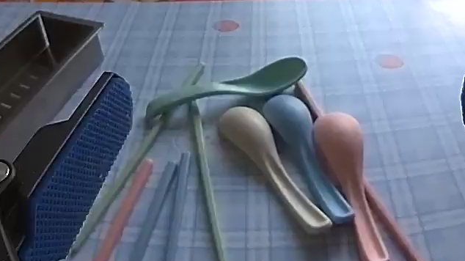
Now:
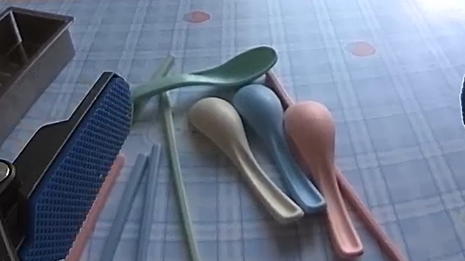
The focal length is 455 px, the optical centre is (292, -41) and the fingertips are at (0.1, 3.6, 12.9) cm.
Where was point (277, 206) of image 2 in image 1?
[305, 215]
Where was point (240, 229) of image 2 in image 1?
[269, 237]
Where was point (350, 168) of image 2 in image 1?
[378, 179]
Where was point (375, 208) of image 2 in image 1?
[401, 219]
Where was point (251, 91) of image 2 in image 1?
[281, 101]
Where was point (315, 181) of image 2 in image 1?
[343, 191]
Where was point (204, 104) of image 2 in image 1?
[233, 113]
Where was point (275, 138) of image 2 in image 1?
[304, 149]
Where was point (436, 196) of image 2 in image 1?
[461, 208]
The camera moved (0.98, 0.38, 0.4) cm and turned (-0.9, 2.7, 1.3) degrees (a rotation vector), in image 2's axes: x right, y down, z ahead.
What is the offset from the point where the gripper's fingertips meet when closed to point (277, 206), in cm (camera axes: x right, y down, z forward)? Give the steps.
Same point in image 1: (305, 215)
Lens distortion: too large to triangulate
Depth ≈ 26.5 cm
Right of the camera ≈ -1.0 cm
Down from the camera ≈ 16.1 cm
From the fingertips = (right, down, depth) − fingertips = (-1.0, 16.1, 26.5) − (0.1, 3.6, 12.9) = (-1.1, 12.5, 13.6) cm
Between the fingers? no
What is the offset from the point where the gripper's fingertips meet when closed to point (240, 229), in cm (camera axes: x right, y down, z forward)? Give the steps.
Same point in image 1: (269, 237)
Lens distortion: too large to triangulate
Depth ≈ 25.6 cm
Right of the camera ≈ -3.3 cm
Down from the camera ≈ 17.5 cm
From the fingertips = (right, down, depth) − fingertips = (-3.3, 17.5, 25.6) − (0.1, 3.6, 12.9) = (-3.4, 13.9, 12.7) cm
Between the fingers? no
